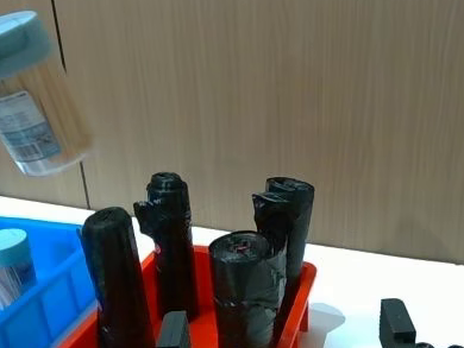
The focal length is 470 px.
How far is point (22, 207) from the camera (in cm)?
77.6
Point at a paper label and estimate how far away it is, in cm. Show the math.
Location: (26, 133)
Opposite edges: (3, 98), (42, 159)
Span in the image = √((42 − 3)² + (159 − 98)²) = 72 px
True span ≈ 3.8 cm
Distance = focal length × true span / span in the image = 470 × 3.8 / 72 = 24.8 cm
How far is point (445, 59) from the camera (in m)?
0.525
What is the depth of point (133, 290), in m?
0.384
